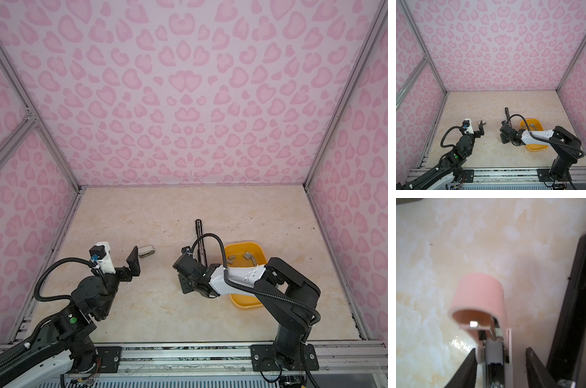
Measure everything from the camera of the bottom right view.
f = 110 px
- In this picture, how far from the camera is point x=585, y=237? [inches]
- 3.4 in.
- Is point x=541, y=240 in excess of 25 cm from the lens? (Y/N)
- N.
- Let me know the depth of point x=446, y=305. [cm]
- 11.7 cm.
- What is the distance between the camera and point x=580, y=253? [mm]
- 87 mm.
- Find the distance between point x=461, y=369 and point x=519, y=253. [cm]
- 10.2 cm.
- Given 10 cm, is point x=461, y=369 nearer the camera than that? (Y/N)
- Y.
